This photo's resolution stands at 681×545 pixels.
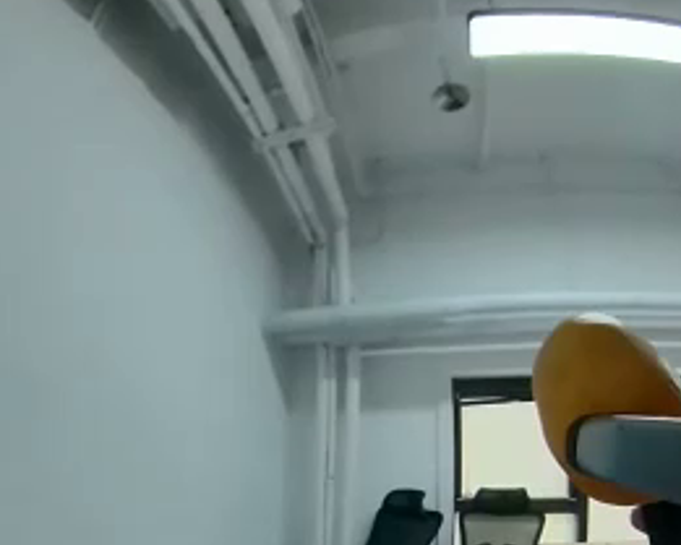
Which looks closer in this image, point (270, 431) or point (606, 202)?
point (270, 431)

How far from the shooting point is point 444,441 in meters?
2.36

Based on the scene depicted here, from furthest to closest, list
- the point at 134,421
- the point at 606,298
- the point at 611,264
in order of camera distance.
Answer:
the point at 611,264 > the point at 606,298 > the point at 134,421

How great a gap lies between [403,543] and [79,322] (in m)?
1.94

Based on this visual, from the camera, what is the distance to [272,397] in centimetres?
235.5

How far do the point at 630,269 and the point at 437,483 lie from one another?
1.99m

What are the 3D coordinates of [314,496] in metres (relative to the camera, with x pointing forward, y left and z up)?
(2.141, 0.135, -1.359)

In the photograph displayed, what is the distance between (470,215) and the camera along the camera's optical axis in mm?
2932

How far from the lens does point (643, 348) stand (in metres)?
0.15

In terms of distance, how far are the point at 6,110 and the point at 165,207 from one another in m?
0.76

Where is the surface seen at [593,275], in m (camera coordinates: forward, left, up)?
(2.596, -1.707, 0.078)

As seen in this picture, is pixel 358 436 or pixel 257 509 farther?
pixel 358 436

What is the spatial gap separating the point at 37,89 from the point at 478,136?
2632 mm

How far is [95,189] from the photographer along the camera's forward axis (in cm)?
121.1

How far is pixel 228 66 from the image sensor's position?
67.99 inches

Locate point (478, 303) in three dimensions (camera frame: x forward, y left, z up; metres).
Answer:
(2.199, -0.762, -0.146)

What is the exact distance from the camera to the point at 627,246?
2677 millimetres

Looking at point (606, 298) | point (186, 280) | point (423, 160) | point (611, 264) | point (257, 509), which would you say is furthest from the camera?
point (423, 160)

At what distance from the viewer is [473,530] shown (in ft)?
6.50

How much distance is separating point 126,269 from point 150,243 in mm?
193

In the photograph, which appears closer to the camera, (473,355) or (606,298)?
(606,298)

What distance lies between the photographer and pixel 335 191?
251.0 cm

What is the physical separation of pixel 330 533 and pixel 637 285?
2.66 meters
